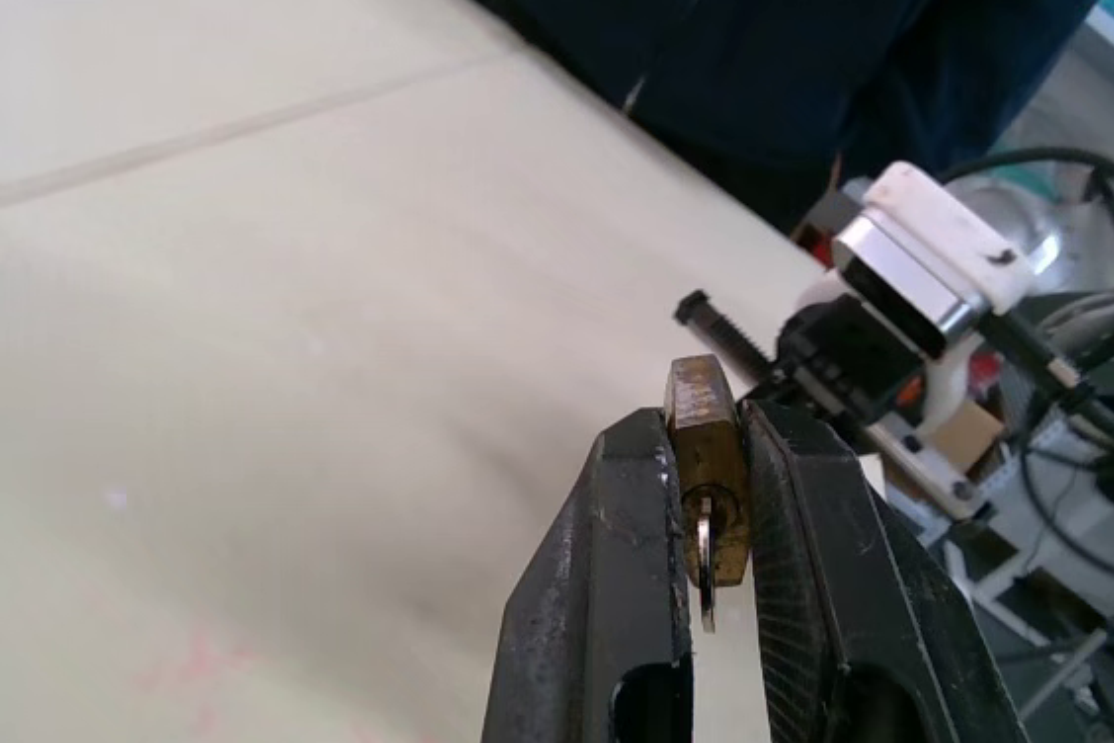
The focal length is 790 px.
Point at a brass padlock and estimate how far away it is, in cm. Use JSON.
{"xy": [708, 453], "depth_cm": 9.5}
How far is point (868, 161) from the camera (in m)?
0.725
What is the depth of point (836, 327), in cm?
24.3
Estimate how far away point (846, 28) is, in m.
0.649
